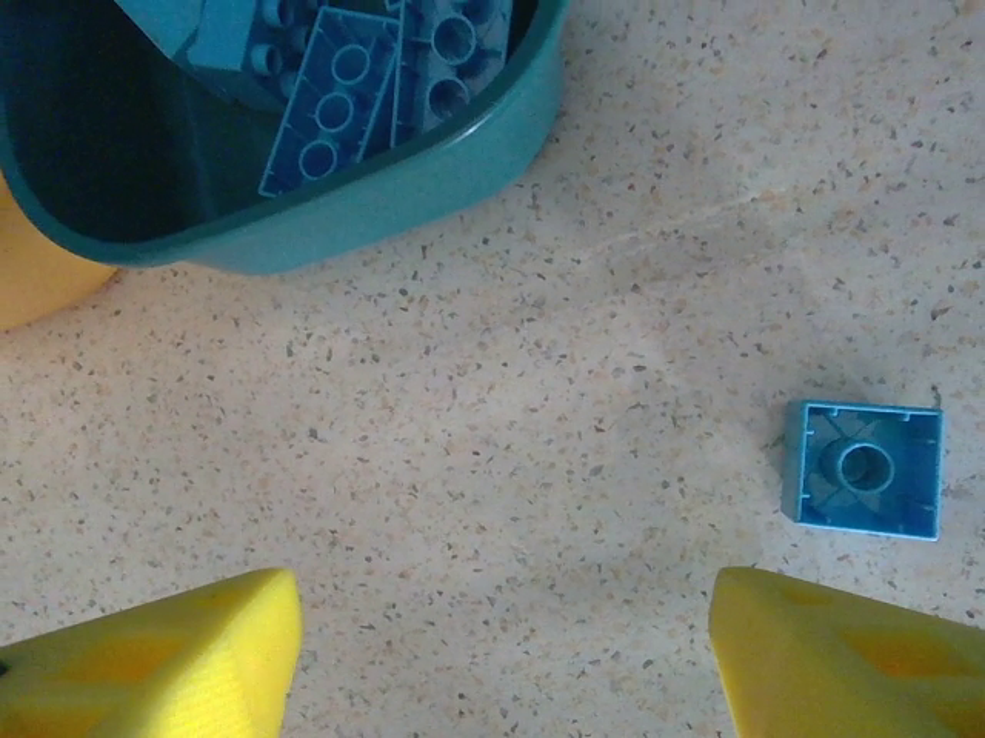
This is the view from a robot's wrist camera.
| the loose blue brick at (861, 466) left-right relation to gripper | right |
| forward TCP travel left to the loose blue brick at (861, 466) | 6 cm |
